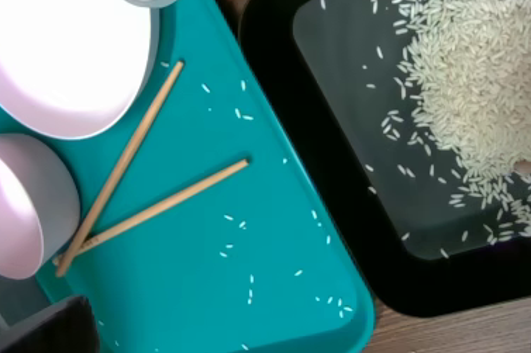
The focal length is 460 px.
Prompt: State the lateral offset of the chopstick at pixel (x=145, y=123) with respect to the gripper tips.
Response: About 115mm left.

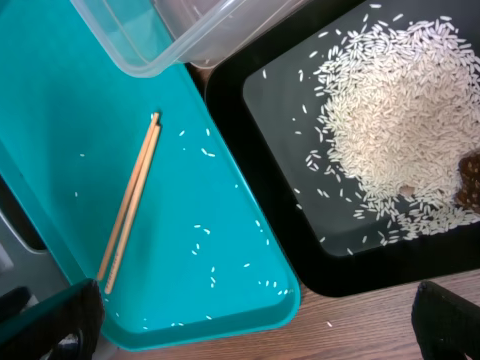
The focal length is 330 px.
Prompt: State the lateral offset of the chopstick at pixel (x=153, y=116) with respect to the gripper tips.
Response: About 94mm left.

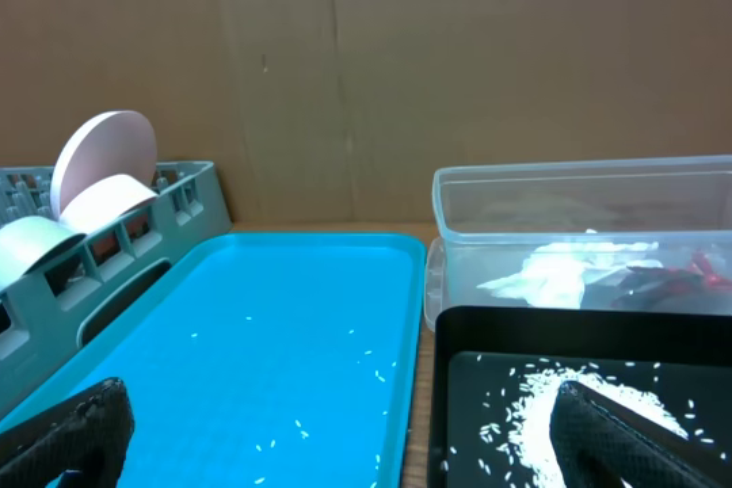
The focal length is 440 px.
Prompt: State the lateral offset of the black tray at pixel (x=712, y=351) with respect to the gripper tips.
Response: About 274mm right.

